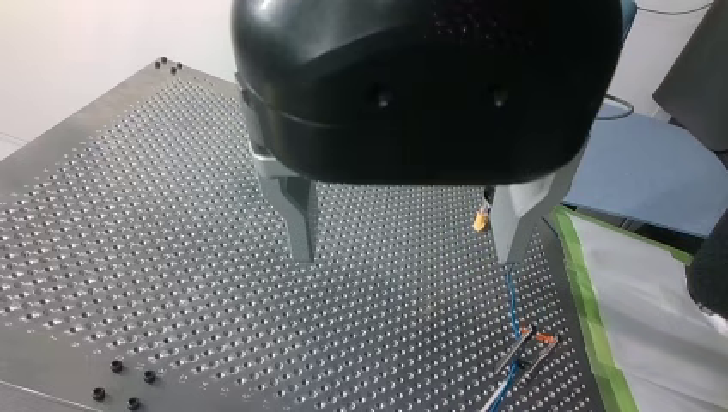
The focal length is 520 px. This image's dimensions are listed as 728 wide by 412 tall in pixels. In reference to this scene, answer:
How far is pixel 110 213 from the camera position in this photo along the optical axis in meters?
0.62

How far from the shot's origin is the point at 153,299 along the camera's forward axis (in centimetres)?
54.3

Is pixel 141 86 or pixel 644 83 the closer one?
pixel 141 86

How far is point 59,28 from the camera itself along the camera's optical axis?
5.005 ft

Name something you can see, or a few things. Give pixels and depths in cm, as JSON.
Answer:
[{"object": "bench", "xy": [129, 258], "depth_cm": 57.6}]

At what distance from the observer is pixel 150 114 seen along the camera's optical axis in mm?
825

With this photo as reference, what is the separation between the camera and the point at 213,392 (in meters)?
0.48

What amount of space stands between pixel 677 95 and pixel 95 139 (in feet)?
5.00

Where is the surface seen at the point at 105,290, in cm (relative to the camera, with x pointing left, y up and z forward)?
(26.8, -7.0, 53.2)

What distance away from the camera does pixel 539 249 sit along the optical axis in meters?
0.90

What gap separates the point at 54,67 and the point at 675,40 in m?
1.85

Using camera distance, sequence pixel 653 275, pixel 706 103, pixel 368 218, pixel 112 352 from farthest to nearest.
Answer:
pixel 706 103 → pixel 653 275 → pixel 368 218 → pixel 112 352

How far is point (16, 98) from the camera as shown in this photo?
5.447ft

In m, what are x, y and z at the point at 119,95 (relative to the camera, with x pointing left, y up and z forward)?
(0.402, 0.204, 0.840)

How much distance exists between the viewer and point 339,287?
65.3 centimetres

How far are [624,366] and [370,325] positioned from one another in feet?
1.22

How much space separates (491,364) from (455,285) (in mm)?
135

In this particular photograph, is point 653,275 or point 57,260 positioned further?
point 653,275
